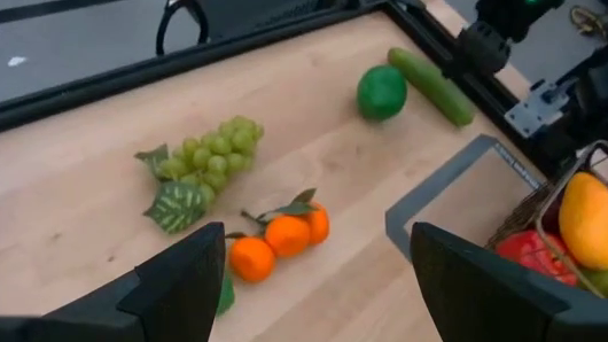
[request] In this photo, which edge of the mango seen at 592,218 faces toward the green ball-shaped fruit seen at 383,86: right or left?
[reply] left
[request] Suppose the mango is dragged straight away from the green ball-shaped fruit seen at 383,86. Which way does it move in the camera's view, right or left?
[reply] right
